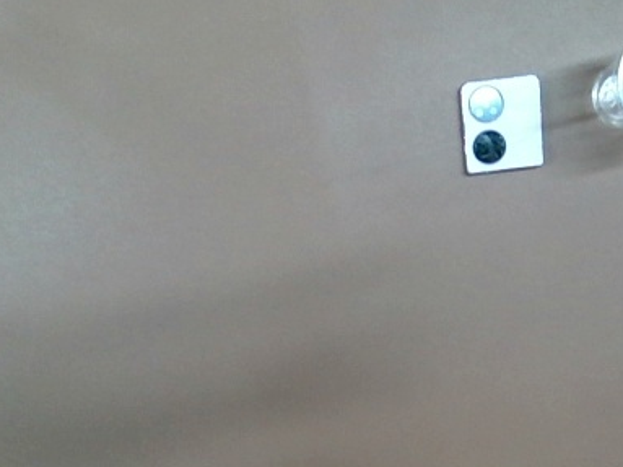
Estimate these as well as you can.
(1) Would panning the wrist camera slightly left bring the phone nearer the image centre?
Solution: no
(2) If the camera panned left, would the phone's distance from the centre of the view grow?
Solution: yes
